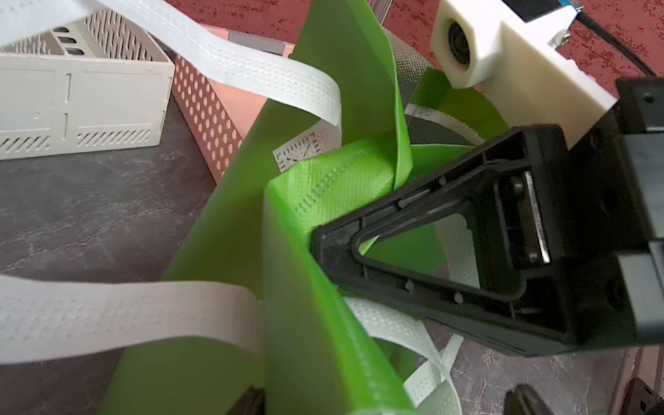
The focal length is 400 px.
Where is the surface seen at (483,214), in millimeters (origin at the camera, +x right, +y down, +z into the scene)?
(55, 2, 141)

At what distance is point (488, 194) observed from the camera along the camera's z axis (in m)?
0.136

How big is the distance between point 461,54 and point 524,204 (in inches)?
3.10

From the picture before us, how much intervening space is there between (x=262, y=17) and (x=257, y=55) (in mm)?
664

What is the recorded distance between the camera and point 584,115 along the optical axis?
13.1 cm

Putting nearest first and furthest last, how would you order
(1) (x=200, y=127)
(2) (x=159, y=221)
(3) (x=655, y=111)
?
1. (3) (x=655, y=111)
2. (2) (x=159, y=221)
3. (1) (x=200, y=127)

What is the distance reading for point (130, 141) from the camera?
42.4cm

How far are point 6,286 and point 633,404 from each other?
0.558 meters

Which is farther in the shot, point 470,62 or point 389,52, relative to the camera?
point 470,62

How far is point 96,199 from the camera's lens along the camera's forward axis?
0.372m

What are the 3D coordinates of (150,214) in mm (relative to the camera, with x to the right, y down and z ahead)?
(-154, 3, 381)

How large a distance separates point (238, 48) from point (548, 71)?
111 mm

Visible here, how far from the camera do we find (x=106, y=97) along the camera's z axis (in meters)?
0.377

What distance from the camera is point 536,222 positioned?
0.118m

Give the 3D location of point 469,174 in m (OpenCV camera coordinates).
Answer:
(0.047, -0.010, 0.131)

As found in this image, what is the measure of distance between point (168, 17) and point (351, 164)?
0.225ft

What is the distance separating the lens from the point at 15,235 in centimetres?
32.3

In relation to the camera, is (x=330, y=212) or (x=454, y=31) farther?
(x=454, y=31)

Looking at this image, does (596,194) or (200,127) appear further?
(200,127)

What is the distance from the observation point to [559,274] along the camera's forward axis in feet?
0.373

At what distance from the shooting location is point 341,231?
134 mm

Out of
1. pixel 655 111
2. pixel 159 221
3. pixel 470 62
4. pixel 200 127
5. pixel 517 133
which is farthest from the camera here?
pixel 200 127
